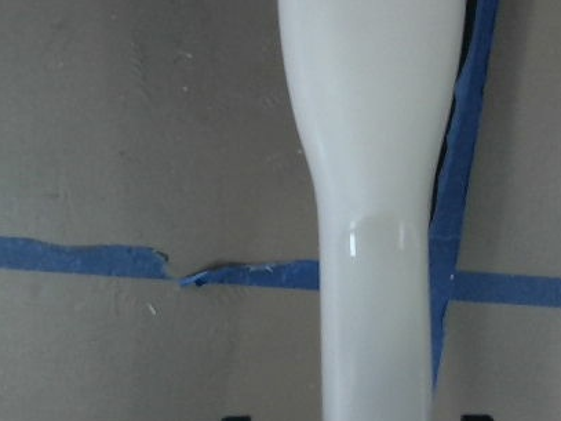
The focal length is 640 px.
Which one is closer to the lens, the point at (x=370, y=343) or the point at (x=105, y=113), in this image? the point at (x=370, y=343)
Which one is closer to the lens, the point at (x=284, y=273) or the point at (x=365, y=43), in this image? the point at (x=365, y=43)
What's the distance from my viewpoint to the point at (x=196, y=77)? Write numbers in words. seven inches
